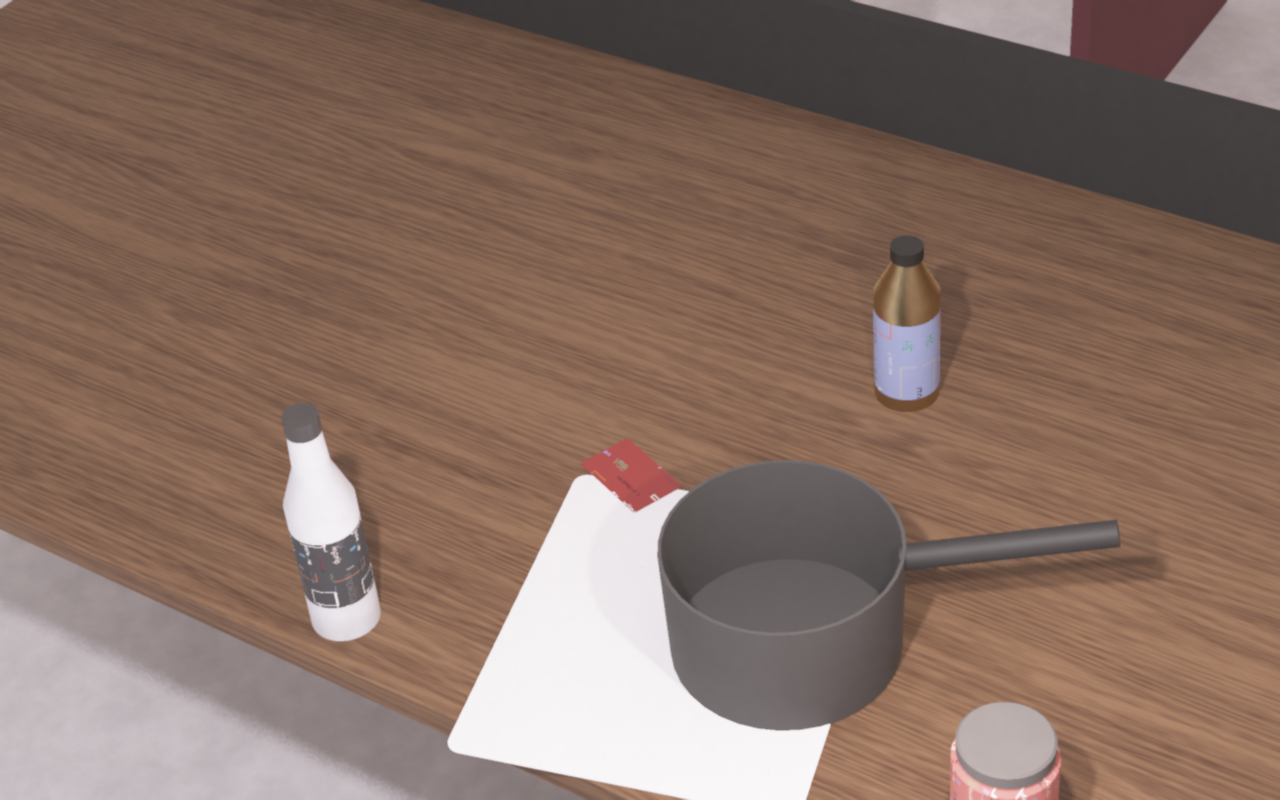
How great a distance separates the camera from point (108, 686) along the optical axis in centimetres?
293.0

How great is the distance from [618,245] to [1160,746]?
2.691 feet

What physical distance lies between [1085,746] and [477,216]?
922 mm

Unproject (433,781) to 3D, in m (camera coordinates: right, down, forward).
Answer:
(-0.250, 0.461, 2.769)

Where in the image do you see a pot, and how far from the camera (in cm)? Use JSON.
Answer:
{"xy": [802, 578], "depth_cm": 196.3}

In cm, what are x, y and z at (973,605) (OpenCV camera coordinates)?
(28.1, 17.3, 193.1)

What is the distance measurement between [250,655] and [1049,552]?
143.3 centimetres

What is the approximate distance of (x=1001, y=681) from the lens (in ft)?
6.118

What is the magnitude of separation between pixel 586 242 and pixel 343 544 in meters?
0.579

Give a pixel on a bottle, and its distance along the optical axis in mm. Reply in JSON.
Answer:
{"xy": [327, 533], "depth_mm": 1874}

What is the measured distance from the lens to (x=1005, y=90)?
234.1 cm

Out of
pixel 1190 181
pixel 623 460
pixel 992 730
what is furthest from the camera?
pixel 1190 181

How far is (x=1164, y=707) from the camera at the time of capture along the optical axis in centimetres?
183.1

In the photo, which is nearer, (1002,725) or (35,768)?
(1002,725)

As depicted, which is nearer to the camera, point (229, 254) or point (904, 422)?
point (904, 422)

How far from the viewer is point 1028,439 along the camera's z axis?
6.827 ft

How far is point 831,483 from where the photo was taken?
1.911 m

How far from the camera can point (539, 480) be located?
2090mm

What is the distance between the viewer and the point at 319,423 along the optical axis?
1.831 meters
